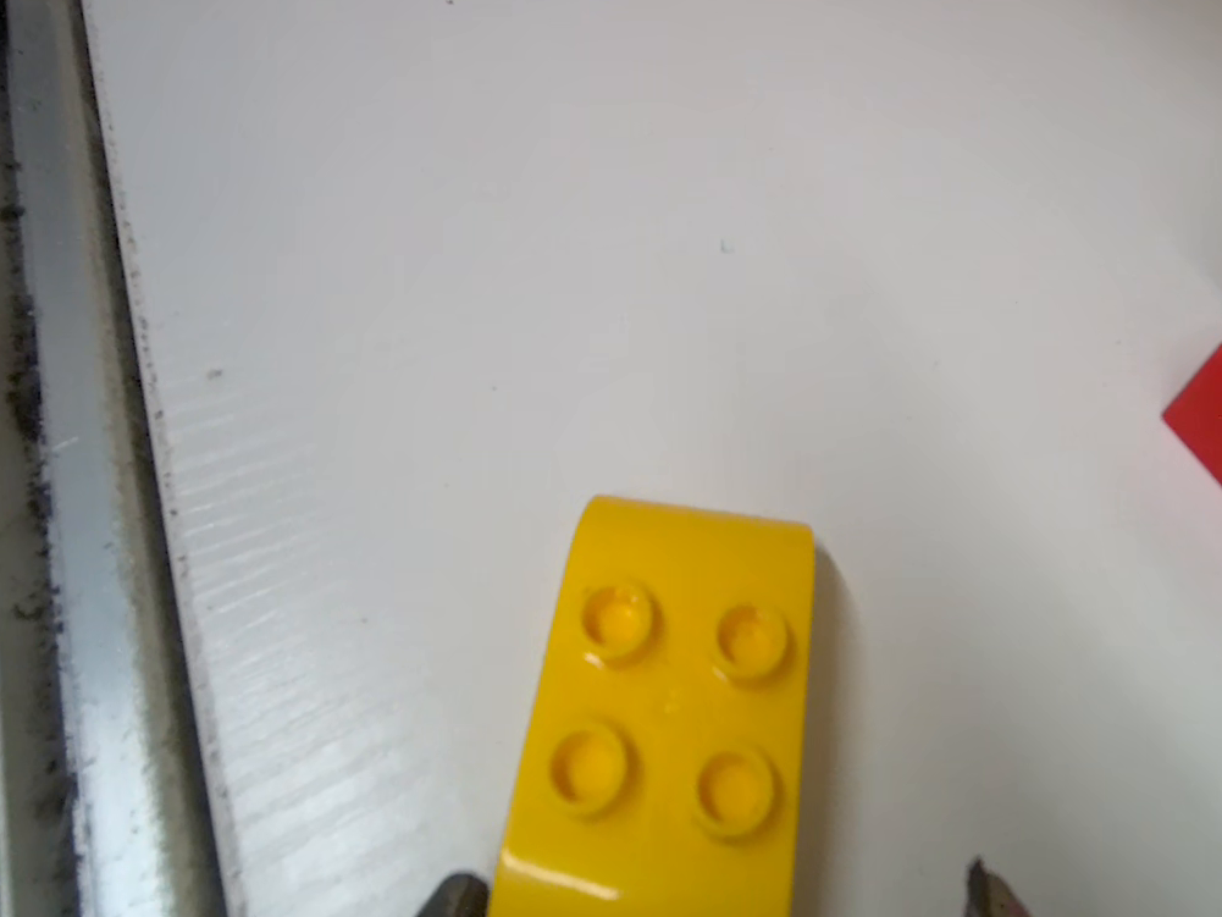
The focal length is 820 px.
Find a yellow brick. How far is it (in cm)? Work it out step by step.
Location: (659, 762)
Edges: (521, 760), (800, 793)
Span in pixels = sqrt((800 - 521)**2 + (793 - 760)**2) = 281 px
Actual span ~ 3.2 cm
Depth = focal length * actual span / span in pixels = 820 * 3.2 / 281 = 9.3 cm
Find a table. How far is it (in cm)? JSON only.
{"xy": [424, 255], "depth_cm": 15.2}
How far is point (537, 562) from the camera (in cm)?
12.4
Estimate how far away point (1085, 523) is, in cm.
13.3
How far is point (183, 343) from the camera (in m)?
0.140
